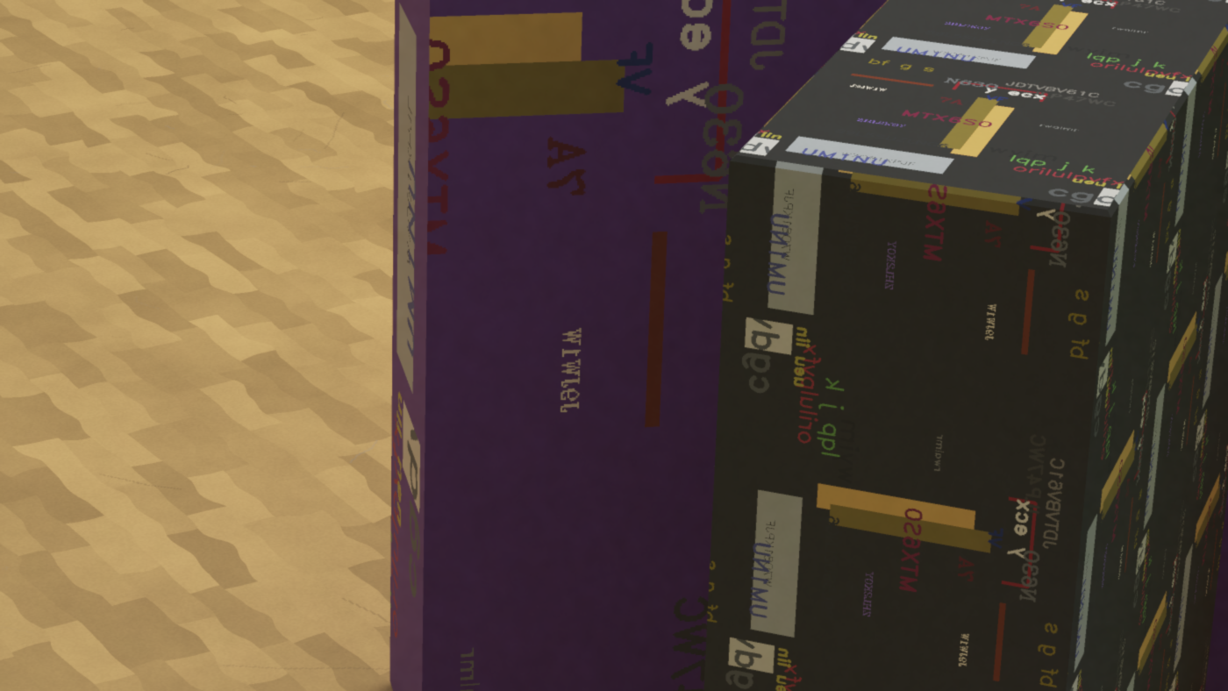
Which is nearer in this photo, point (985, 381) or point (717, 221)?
point (985, 381)

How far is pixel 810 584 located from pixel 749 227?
0.059 meters

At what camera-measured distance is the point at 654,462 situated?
29.13 inches

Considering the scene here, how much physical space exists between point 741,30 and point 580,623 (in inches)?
5.52

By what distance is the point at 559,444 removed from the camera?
0.733 meters

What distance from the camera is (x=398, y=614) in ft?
2.566

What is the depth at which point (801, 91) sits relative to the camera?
53.1 centimetres

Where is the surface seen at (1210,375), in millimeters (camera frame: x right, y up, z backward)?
(109, -6, -618)

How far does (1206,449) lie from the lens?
0.630m

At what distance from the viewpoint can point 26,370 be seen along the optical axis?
96.8cm

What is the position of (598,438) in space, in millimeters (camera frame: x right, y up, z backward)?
(-3, -20, -735)

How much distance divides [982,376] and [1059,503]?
0.074ft

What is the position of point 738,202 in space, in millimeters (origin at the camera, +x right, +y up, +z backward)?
(19, 21, -504)

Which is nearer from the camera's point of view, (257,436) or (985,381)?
(985,381)

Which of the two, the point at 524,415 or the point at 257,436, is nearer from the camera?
the point at 524,415

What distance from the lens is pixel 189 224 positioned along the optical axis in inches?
42.51

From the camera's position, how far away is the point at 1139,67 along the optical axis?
0.547m

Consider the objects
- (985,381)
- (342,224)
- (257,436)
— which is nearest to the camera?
(985,381)

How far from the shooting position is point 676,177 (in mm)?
715

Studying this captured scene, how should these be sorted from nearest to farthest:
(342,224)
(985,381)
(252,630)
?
(985,381), (252,630), (342,224)

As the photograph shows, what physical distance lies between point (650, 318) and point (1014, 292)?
0.779ft

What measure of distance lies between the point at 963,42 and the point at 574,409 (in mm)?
197

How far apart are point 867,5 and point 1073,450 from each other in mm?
226
